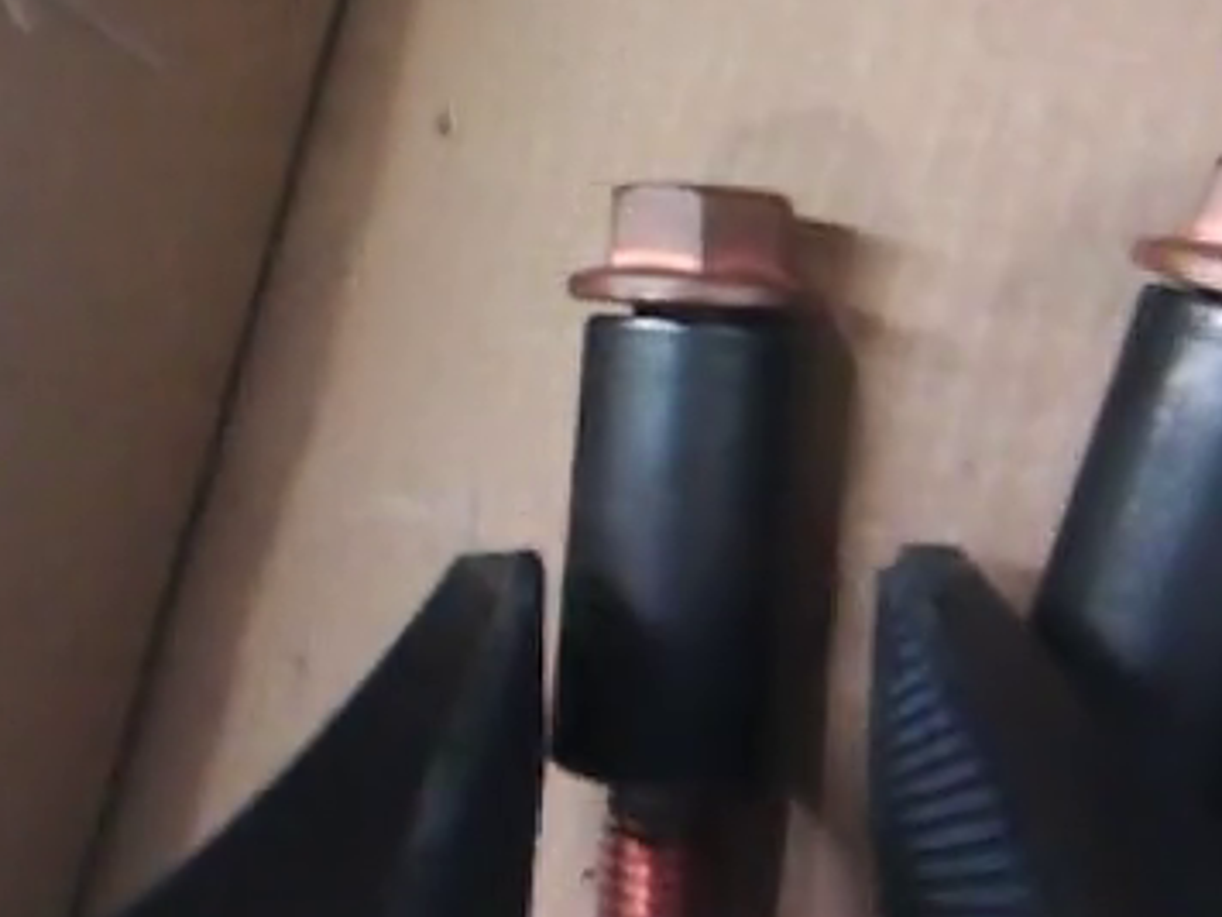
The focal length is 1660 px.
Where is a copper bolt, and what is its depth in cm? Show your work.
Location: (688, 245)
Endpoints: (610, 242), (792, 248)
Size in the image = √((792 − 610)² + (248 − 242)²) = 182 px
Real size ≈ 1.3 cm
Distance from the camera = focal length × real size / size in the image = 1660 × 1.3 / 182 = 11.9 cm
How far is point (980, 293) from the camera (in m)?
0.128
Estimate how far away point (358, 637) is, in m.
0.144
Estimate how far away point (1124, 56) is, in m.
0.126
